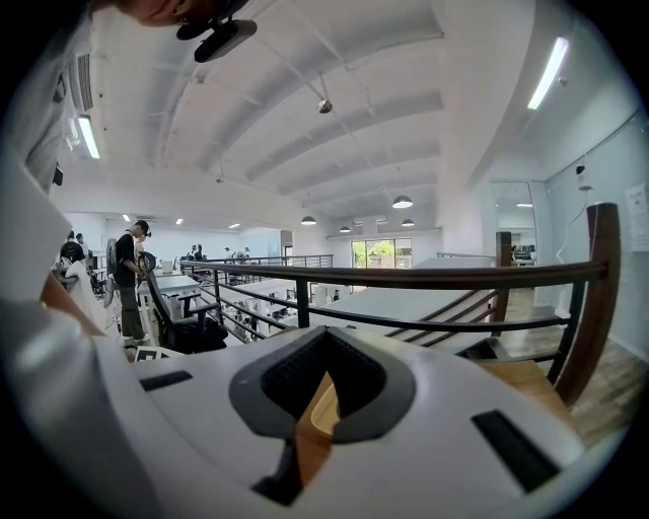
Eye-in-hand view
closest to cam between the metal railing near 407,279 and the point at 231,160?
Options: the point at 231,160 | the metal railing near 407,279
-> the metal railing near 407,279
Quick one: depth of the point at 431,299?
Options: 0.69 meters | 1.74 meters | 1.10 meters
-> 1.74 meters
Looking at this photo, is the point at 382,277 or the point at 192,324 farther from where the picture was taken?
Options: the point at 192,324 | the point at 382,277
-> the point at 192,324
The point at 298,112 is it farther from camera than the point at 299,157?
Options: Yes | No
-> No
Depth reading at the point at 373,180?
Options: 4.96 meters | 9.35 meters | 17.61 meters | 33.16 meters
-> 4.96 meters
